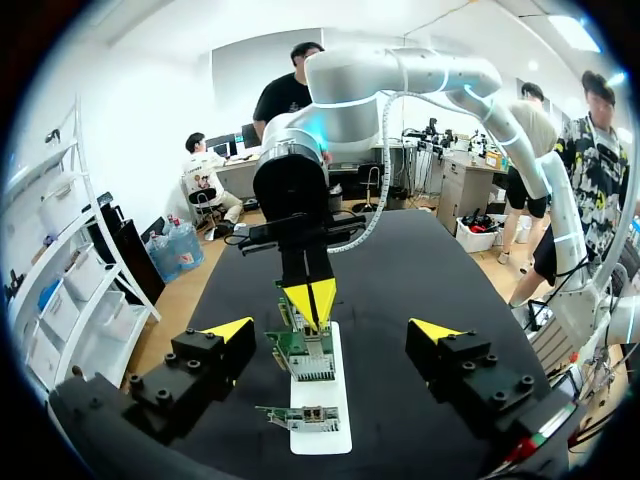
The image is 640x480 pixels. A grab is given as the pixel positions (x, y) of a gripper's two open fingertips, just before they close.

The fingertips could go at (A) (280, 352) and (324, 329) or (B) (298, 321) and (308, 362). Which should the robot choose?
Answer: B

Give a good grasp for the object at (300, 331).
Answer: [[262, 341], [337, 324]]

